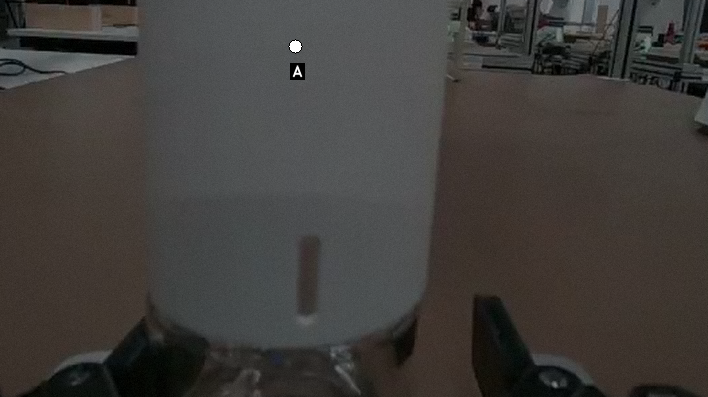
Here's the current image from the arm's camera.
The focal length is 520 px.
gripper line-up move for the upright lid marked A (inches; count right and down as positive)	-0.1, -2.9
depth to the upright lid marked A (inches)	3.5
